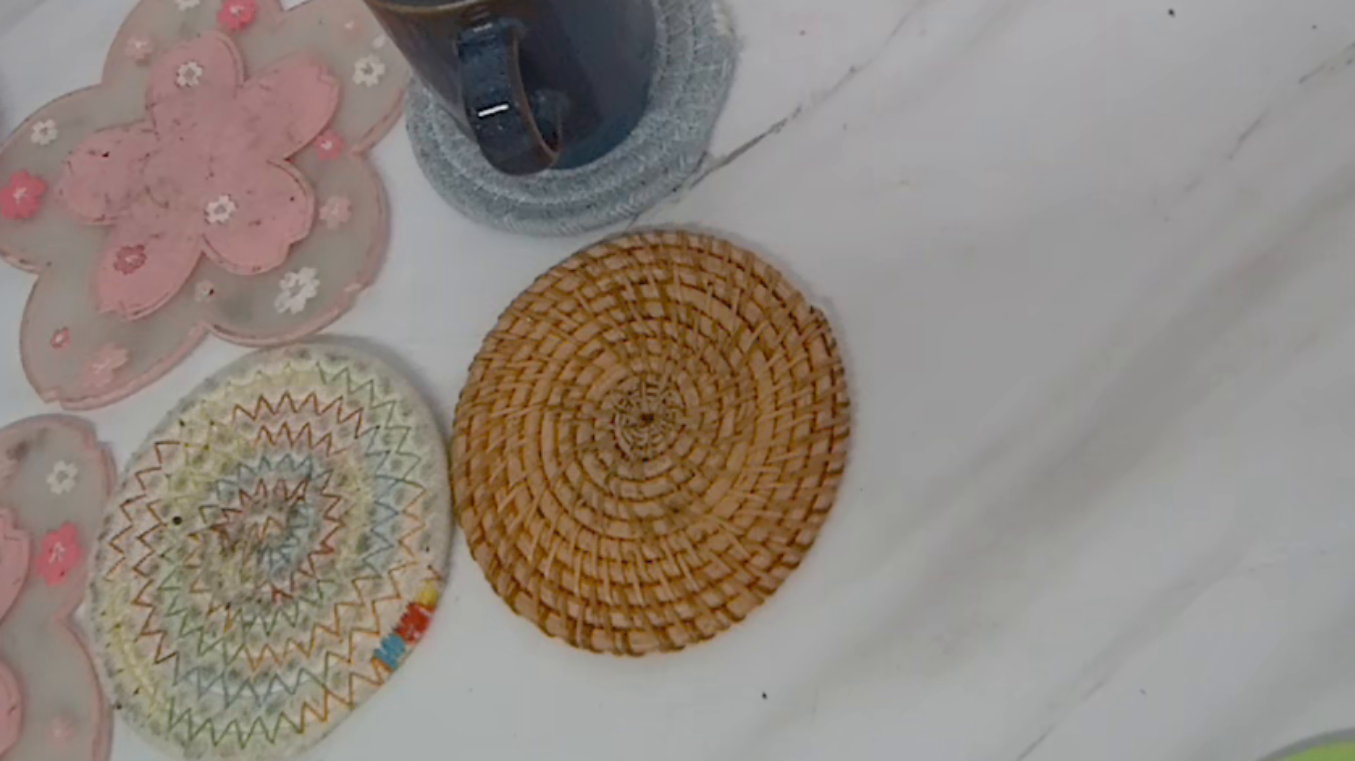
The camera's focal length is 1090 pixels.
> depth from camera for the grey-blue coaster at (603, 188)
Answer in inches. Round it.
12
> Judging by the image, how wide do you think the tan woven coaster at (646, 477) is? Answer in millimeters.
106
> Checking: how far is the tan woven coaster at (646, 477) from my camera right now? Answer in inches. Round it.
11
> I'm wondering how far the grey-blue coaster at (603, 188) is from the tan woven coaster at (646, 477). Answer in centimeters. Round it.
8
